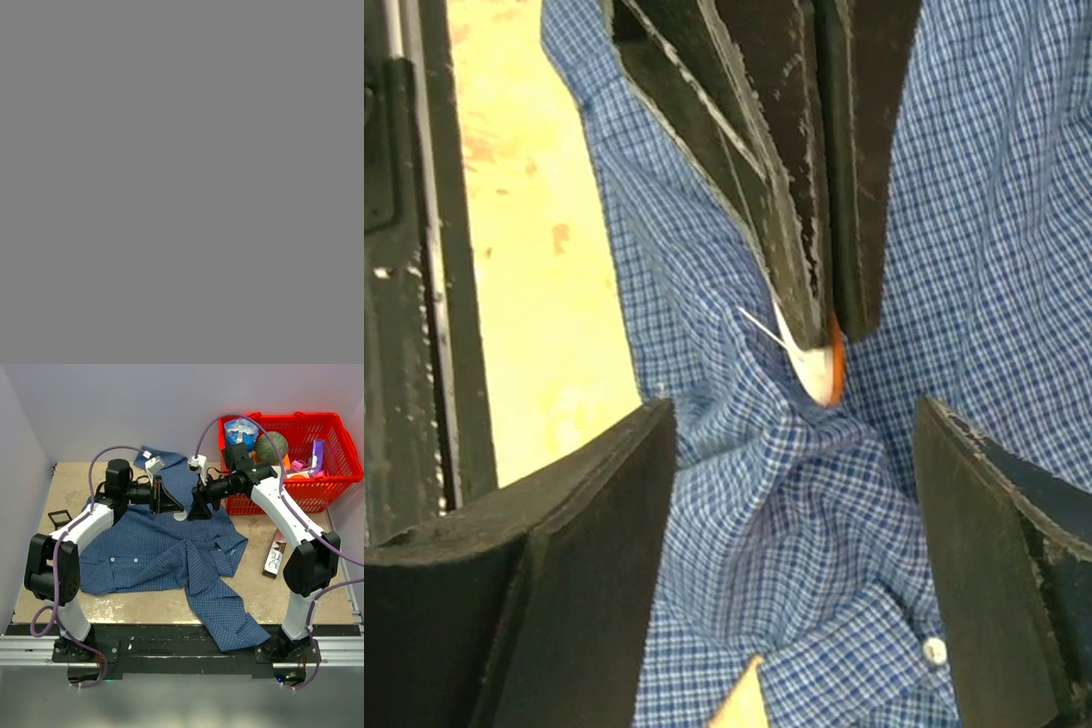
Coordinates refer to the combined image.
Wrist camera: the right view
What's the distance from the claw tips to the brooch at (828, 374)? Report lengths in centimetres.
1.4
